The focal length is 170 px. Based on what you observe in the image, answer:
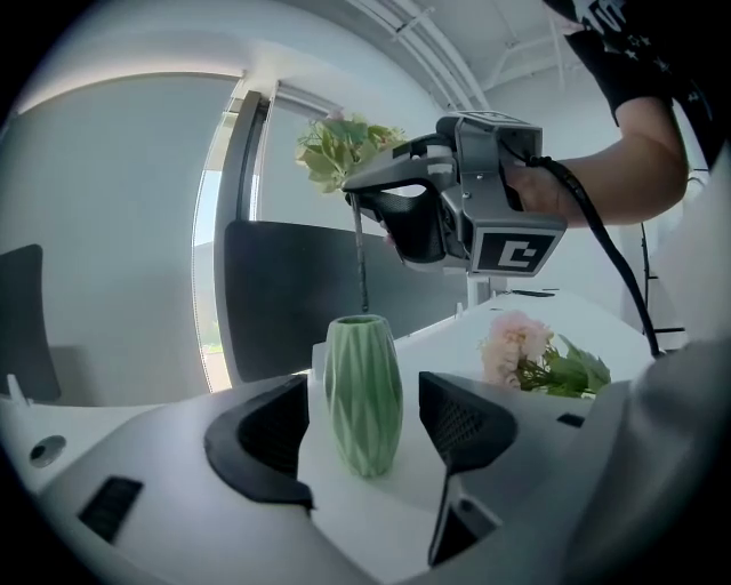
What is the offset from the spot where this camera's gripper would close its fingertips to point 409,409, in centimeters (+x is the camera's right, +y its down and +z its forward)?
(4.5, 8.4, 6.6)

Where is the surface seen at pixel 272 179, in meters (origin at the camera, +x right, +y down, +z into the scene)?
(-0.284, -0.348, 0.444)

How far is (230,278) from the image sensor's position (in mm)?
196

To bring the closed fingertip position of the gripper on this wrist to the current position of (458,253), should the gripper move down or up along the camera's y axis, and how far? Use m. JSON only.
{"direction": "up", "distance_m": 0.084}

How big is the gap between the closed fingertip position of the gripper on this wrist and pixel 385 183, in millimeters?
150

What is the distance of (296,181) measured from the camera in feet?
1.62

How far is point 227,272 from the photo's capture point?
194mm

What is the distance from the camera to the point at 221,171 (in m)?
0.38

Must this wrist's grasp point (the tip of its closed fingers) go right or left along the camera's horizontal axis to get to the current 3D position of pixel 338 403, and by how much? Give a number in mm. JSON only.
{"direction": "left", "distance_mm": 23}

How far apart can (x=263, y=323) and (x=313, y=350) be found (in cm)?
9.1

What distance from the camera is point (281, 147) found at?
0.45 metres

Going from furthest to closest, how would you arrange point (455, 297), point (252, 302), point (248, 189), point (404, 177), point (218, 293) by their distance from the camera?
point (455, 297) > point (248, 189) > point (218, 293) > point (252, 302) > point (404, 177)

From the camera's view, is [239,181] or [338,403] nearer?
[338,403]

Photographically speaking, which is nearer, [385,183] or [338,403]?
[338,403]

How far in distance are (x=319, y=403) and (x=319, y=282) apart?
0.591 ft

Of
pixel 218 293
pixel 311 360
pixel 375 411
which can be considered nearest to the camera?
pixel 375 411

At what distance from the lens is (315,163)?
17.0 cm

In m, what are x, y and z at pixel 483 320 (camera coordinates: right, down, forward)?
(0.417, 0.100, 0.530)

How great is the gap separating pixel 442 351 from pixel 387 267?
0.22m

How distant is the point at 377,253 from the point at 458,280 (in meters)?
0.42

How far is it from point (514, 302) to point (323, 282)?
3.458ft

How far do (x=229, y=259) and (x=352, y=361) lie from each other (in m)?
0.22

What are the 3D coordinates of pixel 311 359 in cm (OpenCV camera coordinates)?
(-8.7, 11.1, 26.8)

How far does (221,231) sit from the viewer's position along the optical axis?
0.40 meters

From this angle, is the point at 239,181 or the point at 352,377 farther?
the point at 239,181

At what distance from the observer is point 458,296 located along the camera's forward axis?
2.027ft

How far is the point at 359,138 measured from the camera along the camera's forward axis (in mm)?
156
